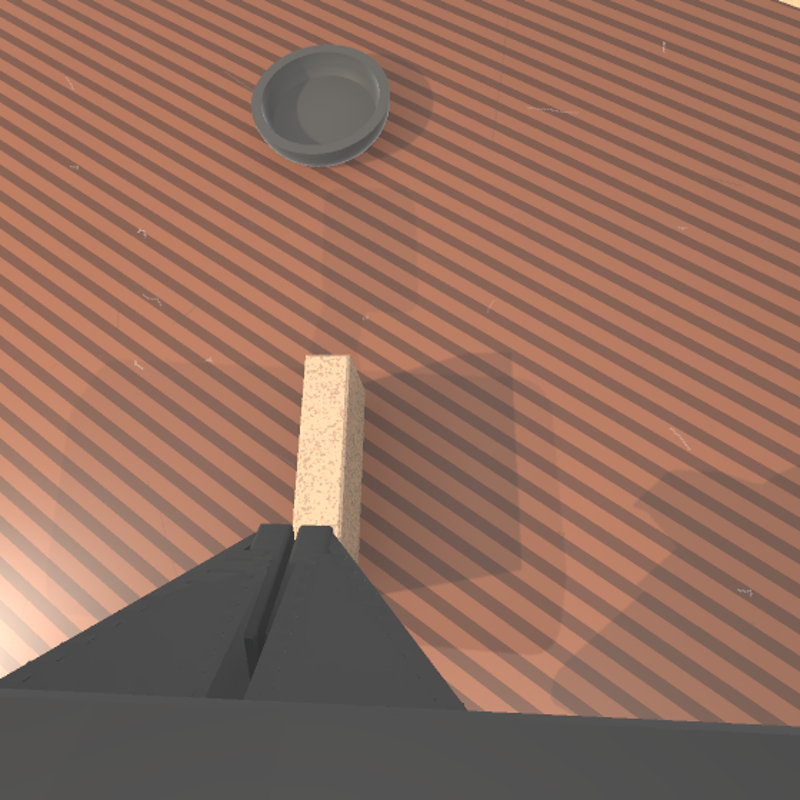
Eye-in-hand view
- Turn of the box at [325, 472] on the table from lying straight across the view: 89°
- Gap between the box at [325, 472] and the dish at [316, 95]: 8.8 centimetres
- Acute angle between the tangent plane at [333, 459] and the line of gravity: 89°
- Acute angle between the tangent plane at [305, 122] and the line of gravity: 90°
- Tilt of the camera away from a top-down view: 18°
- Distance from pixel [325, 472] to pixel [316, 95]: 16.1 centimetres
